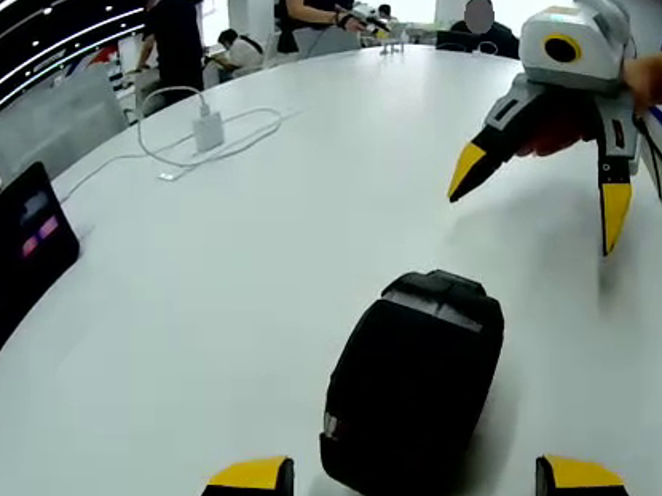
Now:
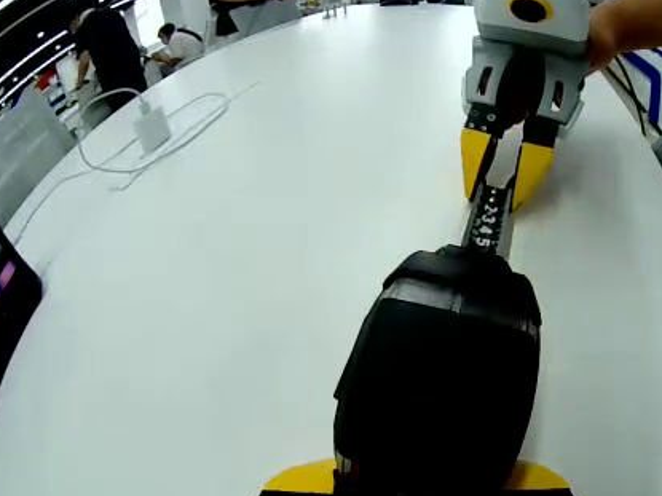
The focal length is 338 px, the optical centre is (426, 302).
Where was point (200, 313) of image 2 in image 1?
[228, 301]
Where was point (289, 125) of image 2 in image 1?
[336, 151]
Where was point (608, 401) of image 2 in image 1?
[588, 436]
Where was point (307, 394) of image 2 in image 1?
[311, 386]
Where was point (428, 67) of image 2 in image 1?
[471, 116]
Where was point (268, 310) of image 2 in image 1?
[291, 309]
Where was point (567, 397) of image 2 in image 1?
[548, 427]
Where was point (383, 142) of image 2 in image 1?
[418, 181]
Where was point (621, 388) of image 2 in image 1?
[602, 427]
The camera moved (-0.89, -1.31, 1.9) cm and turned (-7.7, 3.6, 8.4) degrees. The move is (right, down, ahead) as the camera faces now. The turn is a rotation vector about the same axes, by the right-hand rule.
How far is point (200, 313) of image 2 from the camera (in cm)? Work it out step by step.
Same point in image 1: (228, 301)
Lens distortion: too large to triangulate
Depth by eye ≈ 17.2 cm
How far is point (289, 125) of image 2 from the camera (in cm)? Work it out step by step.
Same point in image 1: (336, 151)
Lens distortion: too large to triangulate
Depth by eye ≈ 30.5 cm
